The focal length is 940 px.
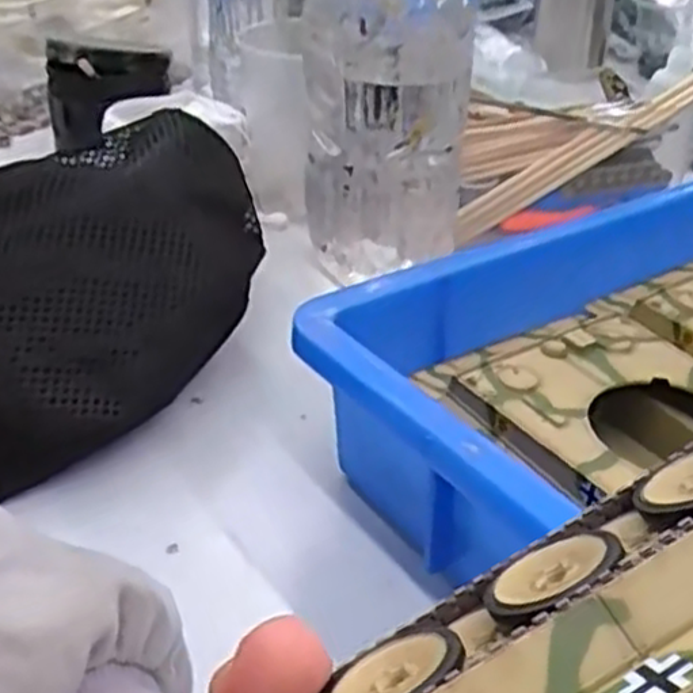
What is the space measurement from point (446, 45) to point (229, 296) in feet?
0.556

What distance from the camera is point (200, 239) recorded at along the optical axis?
0.421 metres

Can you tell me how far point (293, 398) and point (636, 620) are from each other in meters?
0.314

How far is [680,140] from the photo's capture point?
2.014 feet

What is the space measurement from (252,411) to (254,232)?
8.9 centimetres

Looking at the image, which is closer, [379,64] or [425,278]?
[425,278]

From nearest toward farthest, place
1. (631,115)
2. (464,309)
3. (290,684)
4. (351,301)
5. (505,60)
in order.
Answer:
1. (290,684)
2. (351,301)
3. (464,309)
4. (631,115)
5. (505,60)

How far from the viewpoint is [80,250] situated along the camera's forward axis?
1.266ft

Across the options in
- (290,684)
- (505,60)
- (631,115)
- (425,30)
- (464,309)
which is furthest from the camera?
(505,60)

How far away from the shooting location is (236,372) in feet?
1.402

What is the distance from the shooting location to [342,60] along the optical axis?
466mm

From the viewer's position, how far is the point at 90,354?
0.384m

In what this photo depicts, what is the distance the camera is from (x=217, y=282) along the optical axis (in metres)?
0.421

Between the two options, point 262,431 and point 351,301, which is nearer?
point 351,301

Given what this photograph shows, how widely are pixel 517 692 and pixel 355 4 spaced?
1.263 feet

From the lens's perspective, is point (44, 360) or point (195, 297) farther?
point (195, 297)

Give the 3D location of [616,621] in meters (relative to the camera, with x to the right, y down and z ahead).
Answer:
(0.035, 0.036, 0.122)

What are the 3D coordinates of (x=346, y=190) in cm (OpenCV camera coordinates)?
(0.0, -8.1, 48.9)

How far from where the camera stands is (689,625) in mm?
119

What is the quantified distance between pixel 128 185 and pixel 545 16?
1.993 feet

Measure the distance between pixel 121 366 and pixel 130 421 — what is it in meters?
0.022

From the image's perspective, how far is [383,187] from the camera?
0.484 meters

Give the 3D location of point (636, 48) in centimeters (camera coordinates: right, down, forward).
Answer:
(29.3, -30.1, 93.4)
